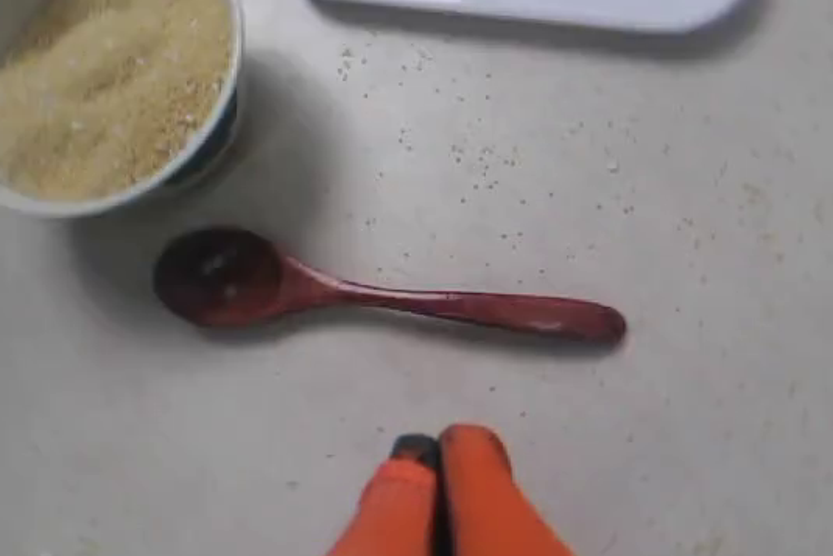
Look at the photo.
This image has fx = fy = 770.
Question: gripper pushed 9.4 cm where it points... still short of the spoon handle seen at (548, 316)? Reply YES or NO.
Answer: YES.

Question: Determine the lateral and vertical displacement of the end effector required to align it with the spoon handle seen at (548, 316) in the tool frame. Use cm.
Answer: Right: 4.1 cm / down: 3.3 cm.

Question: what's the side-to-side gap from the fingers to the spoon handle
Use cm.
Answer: Right: 4.1 cm.

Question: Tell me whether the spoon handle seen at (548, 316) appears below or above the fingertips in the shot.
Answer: Above.

